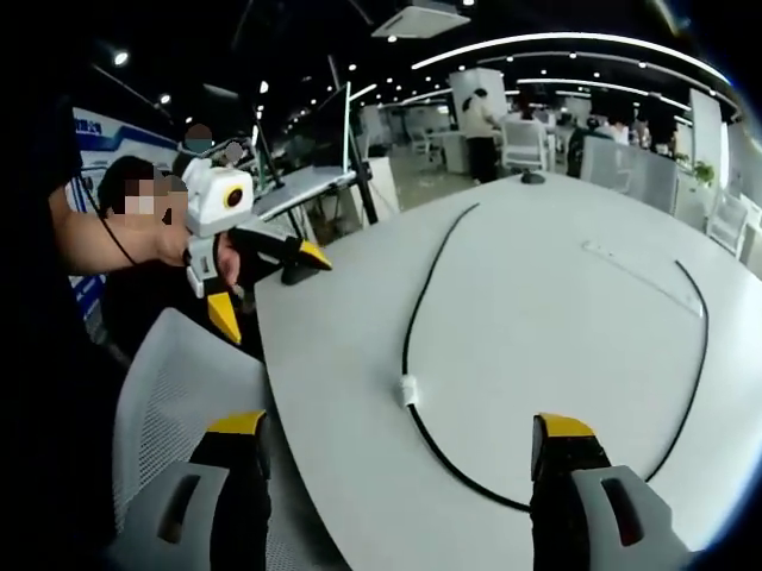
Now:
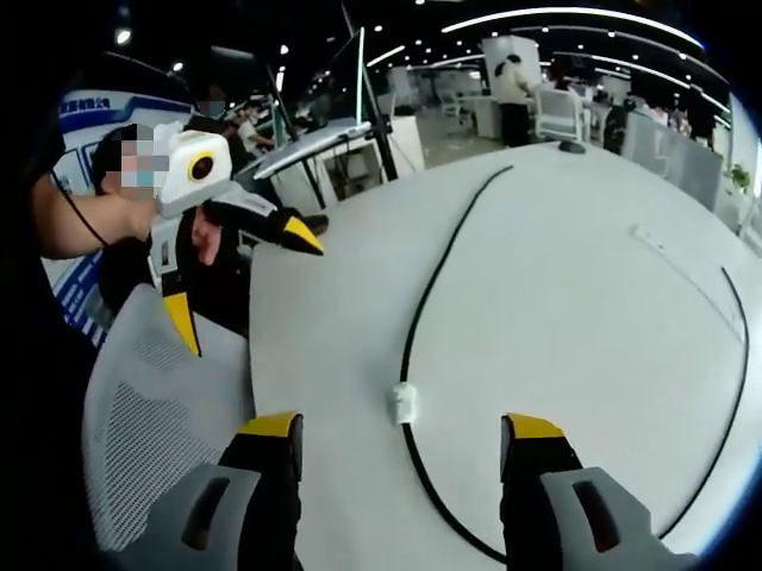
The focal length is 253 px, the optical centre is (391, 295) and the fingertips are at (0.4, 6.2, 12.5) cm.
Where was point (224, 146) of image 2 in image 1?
[250, 182]
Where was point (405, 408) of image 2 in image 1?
[409, 393]
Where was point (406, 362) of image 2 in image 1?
[405, 359]
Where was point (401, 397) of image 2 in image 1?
[405, 385]
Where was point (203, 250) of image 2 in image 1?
[225, 271]
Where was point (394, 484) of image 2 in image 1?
[406, 452]
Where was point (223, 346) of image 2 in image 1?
[241, 367]
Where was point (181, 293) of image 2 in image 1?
[224, 292]
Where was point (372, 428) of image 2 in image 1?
[381, 412]
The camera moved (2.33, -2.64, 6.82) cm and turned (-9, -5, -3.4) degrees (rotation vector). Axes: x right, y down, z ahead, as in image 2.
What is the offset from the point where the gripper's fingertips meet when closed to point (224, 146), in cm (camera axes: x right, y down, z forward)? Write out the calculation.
In image 1: (250, 182)
Lens distortion: too large to triangulate
Depth ≈ 15.1 cm
Right of the camera ≈ -14.2 cm
Down from the camera ≈ -12.7 cm
Offset = (right, down, depth) − fingertips = (-14.2, -12.7, 15.1) − (0.4, 6.2, 12.5) = (-14.6, -18.9, 2.6) cm
Is that point where the fingertips would close? no
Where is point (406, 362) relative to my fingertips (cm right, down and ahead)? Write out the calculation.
In image 1: (405, 359)
Lens distortion: small
Corrected for the turn = (405, 359) rotated by (9, 5, 3.4) degrees = (424, 320)
Shift in y = 320 − 362 = -42 px
Pixels from centre = 320 − 295 = 25 px
Depth = (focal length × move down − pixels from centre × move ahead) ÷ shift = (253 × (-2.64) − 25 × 6.82) ÷ (-42) = (-667.92 − 170.5) ÷ (-42) = -838.42 ÷ (-42) = 20.0 cm
Right of the camera = (x − centre x) × depth ÷ focal length = (406 − 391) × 20.0 ÷ 253 = 1.2 cm
Down from the camera = (y − centre y) × depth ÷ focal length = (362 − 295) × 20.0 ÷ 253 = 5.3 cm
Offset = (right, down, depth) − fingertips = (1.2, 5.3, 20.0) − (0.4, 6.2, 12.5) = (0.8, -0.9, 7.5) cm
Is that point where the fingertips would close? no
